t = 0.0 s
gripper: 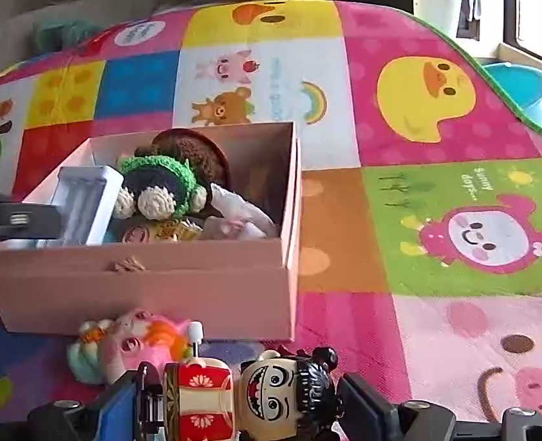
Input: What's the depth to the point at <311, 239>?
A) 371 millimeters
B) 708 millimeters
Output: A
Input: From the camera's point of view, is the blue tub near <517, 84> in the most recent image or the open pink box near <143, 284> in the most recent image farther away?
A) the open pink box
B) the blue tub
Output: B
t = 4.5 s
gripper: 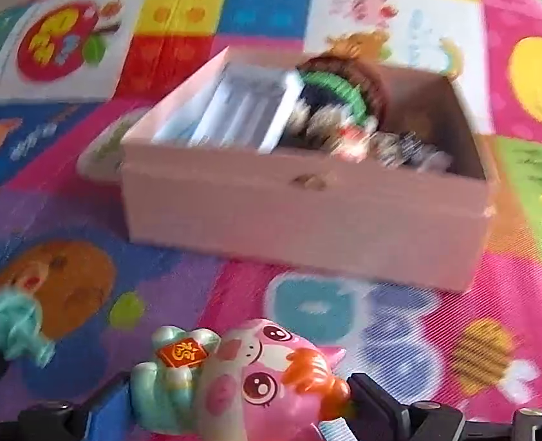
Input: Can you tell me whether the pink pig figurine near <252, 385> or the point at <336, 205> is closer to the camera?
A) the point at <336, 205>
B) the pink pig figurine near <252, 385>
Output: B
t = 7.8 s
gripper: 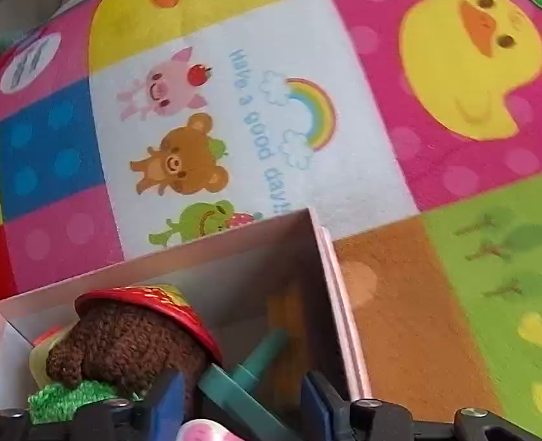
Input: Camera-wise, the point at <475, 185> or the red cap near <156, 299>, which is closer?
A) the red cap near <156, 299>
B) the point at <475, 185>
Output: A
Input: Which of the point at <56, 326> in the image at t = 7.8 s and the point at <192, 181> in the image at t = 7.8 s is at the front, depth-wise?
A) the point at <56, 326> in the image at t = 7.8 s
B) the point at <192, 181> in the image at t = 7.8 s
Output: A
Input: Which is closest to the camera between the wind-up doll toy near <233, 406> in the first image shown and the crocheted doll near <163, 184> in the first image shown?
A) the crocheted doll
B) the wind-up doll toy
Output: B
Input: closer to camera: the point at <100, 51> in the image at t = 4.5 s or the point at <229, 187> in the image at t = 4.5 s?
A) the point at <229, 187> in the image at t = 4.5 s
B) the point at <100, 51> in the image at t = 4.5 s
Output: A
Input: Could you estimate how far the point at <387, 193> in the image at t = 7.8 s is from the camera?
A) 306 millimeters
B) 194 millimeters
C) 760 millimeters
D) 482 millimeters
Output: A
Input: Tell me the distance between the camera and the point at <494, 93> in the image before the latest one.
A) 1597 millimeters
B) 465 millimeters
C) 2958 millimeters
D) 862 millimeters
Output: B
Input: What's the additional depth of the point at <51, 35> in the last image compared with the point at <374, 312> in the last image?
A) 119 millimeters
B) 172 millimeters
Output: B
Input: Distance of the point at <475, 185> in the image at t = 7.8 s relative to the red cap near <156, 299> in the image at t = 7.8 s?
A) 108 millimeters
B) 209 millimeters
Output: B
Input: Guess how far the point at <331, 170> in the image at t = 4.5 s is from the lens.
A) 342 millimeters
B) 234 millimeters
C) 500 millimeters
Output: B
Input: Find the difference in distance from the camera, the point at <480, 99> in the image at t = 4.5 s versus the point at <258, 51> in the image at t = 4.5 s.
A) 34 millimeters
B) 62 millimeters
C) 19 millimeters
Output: B
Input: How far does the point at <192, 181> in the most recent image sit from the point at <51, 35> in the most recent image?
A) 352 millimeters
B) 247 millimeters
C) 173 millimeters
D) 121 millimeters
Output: B
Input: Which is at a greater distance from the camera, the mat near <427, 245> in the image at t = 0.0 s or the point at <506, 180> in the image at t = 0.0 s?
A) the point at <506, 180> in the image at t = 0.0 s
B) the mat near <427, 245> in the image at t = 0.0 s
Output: A
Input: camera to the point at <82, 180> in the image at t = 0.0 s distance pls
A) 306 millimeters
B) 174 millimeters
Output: A
